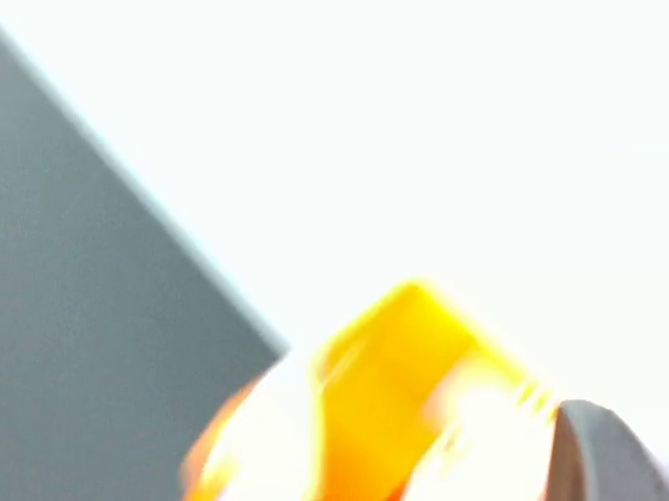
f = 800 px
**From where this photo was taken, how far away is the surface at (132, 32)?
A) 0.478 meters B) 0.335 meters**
A) 0.478 meters

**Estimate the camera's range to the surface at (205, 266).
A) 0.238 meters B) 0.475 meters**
B) 0.475 meters

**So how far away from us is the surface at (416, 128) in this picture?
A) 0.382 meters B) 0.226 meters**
A) 0.382 meters

